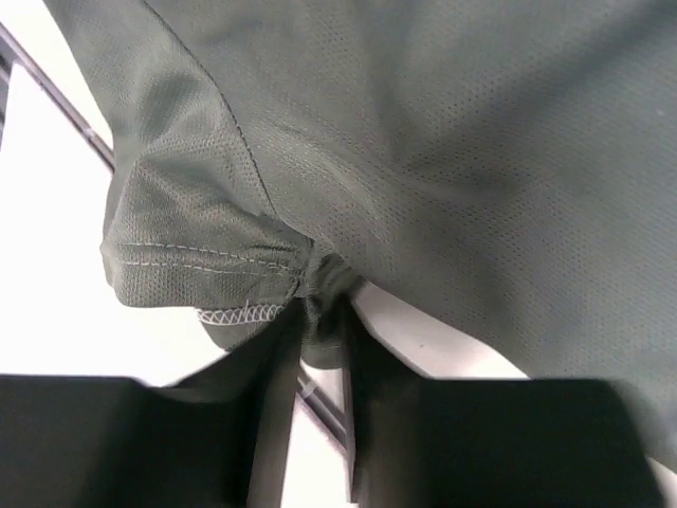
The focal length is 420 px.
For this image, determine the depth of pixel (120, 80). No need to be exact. approx. 6 inches
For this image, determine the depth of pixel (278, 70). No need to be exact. approx. 5 inches
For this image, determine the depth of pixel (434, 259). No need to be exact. approx. 5 inches
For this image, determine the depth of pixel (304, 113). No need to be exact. approx. 5 inches
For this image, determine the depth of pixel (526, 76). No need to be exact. approx. 4 inches
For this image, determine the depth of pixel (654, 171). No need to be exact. approx. 4 inches
